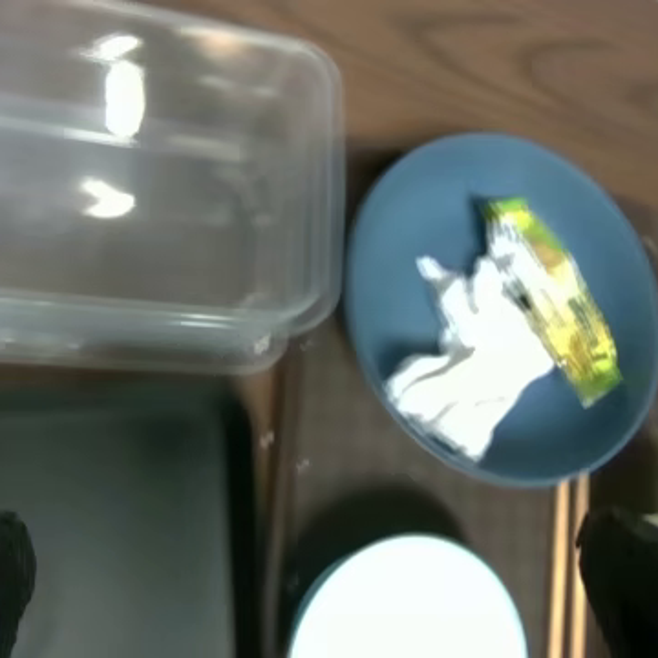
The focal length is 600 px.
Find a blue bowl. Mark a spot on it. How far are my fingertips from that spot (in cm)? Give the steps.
Where the fingertips would meet: pixel (297, 540), depth ≈ 9.5 cm
Blue bowl: pixel (556, 437), depth ≈ 34.4 cm
Forward = object depth − fingertip depth = 34.4 − 9.5 = 24.9 cm
Right of the fingertips ≈ 14.8 cm
Down from the fingertips ≈ 2.9 cm
Distance = √(forward² + right² + down²) = √(24.9² + 14.8² + 2.9²) = 29.1 cm
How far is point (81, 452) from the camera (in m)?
0.295
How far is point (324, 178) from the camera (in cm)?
25.1
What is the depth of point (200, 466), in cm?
31.0
